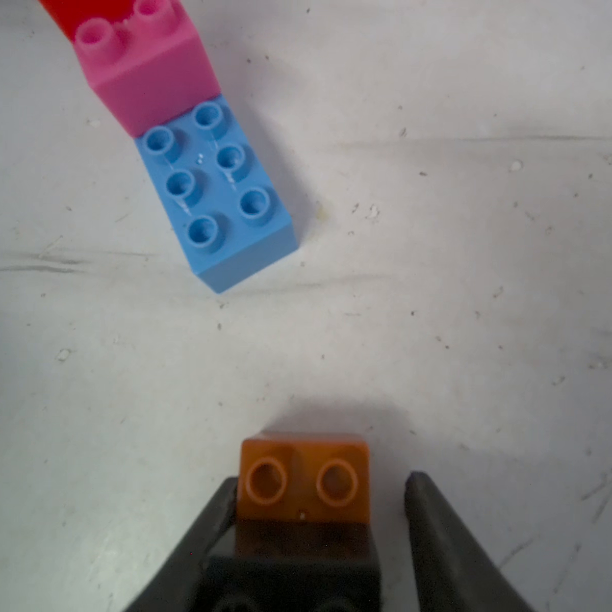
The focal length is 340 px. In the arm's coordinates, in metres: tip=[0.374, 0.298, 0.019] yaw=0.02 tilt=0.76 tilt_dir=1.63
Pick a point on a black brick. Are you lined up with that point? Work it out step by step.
Black brick: pixel (294, 577)
Spot straight below the gripper: (325, 495)
Error right in the picture ~ -0.005 m
Error up in the picture ~ -0.006 m
Picture right, in the arm's axes = (cos(yaw), sin(yaw)) = (cos(0.02), sin(0.02)) = (1.000, 0.020)
Picture up, in the arm's axes = (-sin(yaw), cos(yaw)) = (-0.020, 1.000)
Move = error right * picture right + error up * picture up = -0.005 * (1.000, 0.020) + (-0.006) * (-0.020, 1.000) = (-0.005, -0.006) m
Goal = tip + move = (0.374, 0.298) + (-0.005, -0.006) = (0.369, 0.292) m
Distance to move = sqrt((-0.005)**2 + (-0.006)**2) = 0.008 m
Lined up (within 0.02 m)? 0.008 < 0.02, so yes
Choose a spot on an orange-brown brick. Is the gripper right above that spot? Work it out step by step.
Orange-brown brick: pixel (304, 478)
Spot straight below the gripper: (325, 495)
Error right in the picture ~ -0.005 m
Error up in the picture ~ 0.007 m
Picture right, in the arm's axes = (cos(yaw), sin(yaw)) = (cos(0.02), sin(0.02)) = (1.000, 0.020)
Picture up, in the arm's axes = (-sin(yaw), cos(yaw)) = (-0.020, 1.000)
Move = error right * picture right + error up * picture up = -0.005 * (1.000, 0.020) + 0.007 * (-0.020, 1.000) = (-0.005, 0.007) m
Goal = tip + move = (0.374, 0.298) + (-0.005, 0.007) = (0.369, 0.305) m
Distance to move = sqrt((-0.005)**2 + 0.007**2) = 0.009 m
Lined up (within 0.02 m)? 0.009 < 0.02, so yes
